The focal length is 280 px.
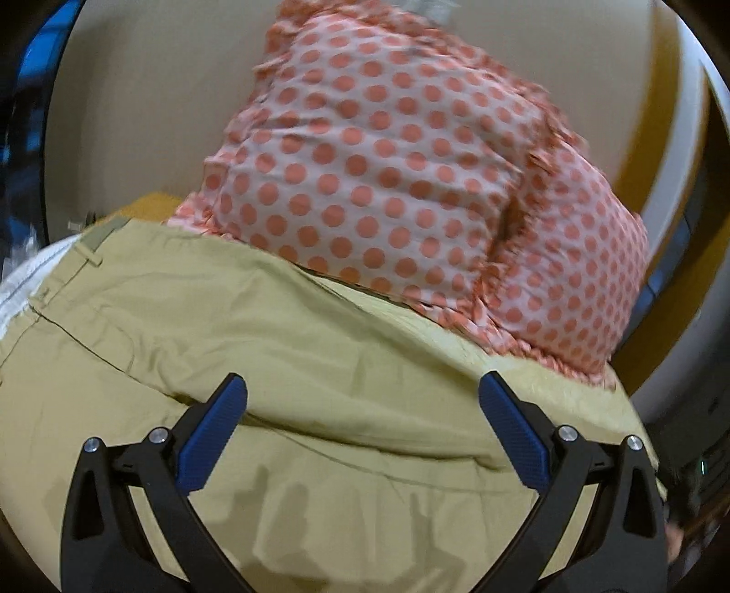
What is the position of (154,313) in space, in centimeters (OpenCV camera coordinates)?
(-19.1, 1.2, 20.2)

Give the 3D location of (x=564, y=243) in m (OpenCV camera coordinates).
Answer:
(0.339, -0.095, 0.383)

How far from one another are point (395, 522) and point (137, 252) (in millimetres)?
374

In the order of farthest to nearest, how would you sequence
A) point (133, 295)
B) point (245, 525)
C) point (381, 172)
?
point (381, 172), point (133, 295), point (245, 525)

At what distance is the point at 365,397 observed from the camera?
0.24 meters

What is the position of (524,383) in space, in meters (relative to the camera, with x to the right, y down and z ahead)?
(0.240, 0.127, 0.358)

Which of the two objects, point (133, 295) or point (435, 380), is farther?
point (435, 380)

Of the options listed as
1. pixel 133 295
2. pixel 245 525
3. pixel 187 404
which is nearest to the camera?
pixel 245 525

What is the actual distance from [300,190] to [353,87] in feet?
0.53

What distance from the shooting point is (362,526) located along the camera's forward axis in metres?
0.15

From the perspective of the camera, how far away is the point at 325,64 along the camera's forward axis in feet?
0.92

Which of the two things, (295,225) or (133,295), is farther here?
(295,225)

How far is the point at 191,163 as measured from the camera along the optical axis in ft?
1.36

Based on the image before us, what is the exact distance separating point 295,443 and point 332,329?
14.4 centimetres

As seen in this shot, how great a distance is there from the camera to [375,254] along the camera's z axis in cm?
36.5

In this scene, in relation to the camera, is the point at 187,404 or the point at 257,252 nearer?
the point at 187,404

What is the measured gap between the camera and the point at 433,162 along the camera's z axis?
339 mm

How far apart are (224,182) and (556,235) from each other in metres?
0.53

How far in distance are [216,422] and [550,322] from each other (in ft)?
1.65

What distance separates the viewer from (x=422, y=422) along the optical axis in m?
0.22

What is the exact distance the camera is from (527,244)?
43.3cm

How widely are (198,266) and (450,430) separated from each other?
12.47 inches

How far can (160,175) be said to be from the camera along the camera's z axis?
1.373ft
